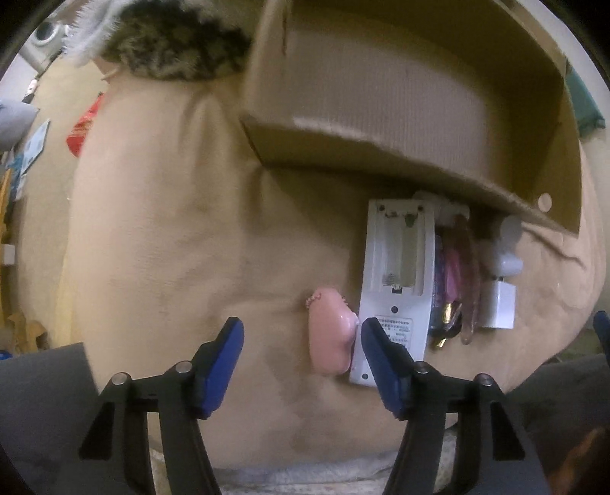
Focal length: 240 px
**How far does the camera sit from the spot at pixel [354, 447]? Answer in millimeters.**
about 140 mm

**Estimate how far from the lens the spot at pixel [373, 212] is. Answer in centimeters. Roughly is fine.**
about 15 cm

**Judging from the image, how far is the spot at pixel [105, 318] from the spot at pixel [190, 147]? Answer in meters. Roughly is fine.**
about 0.14 m

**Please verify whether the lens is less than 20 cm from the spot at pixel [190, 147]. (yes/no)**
yes

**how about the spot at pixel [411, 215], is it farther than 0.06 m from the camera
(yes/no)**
yes

